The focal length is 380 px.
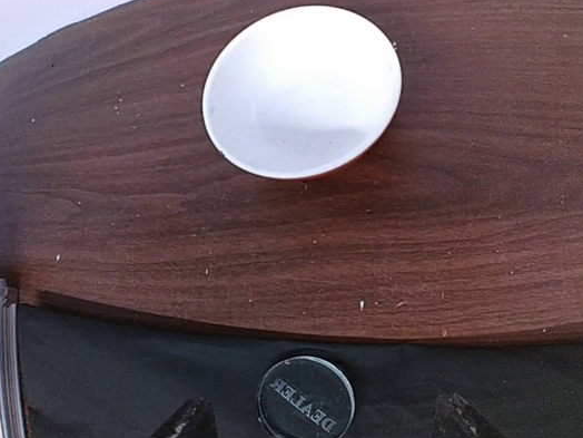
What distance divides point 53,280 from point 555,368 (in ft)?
1.282

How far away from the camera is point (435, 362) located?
0.651 ft

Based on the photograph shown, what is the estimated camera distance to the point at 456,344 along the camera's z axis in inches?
7.90

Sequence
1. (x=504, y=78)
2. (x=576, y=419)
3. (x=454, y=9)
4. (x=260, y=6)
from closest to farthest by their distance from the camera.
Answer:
(x=576, y=419) < (x=504, y=78) < (x=454, y=9) < (x=260, y=6)

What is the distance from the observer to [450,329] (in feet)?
0.669

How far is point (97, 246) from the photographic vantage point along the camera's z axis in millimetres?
286

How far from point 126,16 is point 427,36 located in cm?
31.5

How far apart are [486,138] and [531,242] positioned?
0.242 feet

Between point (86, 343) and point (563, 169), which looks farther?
point (86, 343)

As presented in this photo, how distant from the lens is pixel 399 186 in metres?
0.231

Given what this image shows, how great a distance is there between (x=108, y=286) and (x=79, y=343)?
0.173 feet

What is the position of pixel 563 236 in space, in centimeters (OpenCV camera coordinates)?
(17.1, 1.2, 19.5)

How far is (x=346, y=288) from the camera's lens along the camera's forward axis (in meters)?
0.226

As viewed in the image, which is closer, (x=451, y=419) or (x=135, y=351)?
(x=451, y=419)

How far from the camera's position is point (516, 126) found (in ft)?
0.715

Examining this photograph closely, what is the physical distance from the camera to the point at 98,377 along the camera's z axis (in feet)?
0.818

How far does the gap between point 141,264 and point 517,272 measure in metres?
0.259

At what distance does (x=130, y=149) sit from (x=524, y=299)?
1.028 feet

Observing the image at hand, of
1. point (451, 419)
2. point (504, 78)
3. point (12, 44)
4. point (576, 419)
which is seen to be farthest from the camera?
point (12, 44)

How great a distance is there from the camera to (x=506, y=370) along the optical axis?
18.4 cm

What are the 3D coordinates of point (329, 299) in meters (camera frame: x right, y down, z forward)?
(0.023, 0.049, 0.227)

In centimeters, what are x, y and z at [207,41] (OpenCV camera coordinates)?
(-7.6, -15.5, 30.3)
